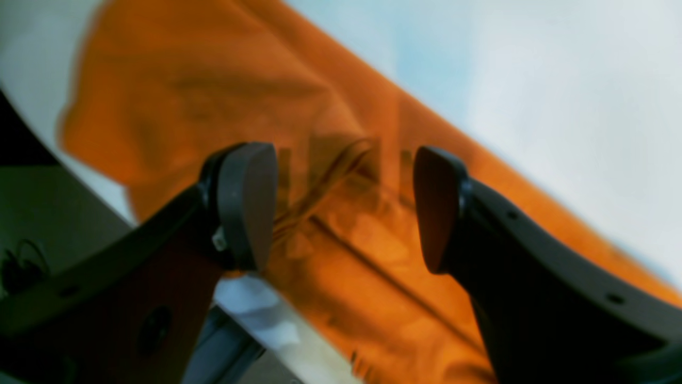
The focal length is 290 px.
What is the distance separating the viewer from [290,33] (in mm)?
159

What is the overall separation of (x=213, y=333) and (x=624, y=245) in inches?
10.75

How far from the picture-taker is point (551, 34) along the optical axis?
0.129 metres

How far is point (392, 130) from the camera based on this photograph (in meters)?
0.155

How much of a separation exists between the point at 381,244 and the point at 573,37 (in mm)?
133

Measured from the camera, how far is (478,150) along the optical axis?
0.146 m

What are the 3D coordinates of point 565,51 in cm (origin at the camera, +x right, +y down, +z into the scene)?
(10.0, -6.3, 12.9)

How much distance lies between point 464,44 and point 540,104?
4.5cm

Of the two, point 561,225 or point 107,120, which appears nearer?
point 561,225

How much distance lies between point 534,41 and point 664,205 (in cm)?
9.5

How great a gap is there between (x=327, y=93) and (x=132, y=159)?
0.137 meters

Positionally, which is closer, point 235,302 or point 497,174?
point 497,174

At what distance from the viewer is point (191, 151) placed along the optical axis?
172mm

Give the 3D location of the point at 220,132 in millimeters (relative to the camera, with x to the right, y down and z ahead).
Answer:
(-68, -34, 165)

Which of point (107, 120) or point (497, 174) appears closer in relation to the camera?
point (497, 174)

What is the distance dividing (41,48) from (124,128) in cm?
10.2

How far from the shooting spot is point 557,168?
139mm

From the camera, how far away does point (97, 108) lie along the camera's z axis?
208mm

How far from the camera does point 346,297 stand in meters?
0.181

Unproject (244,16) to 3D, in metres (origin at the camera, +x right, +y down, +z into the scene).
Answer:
(-0.055, -0.099, 0.165)

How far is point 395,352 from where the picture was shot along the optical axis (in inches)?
7.13
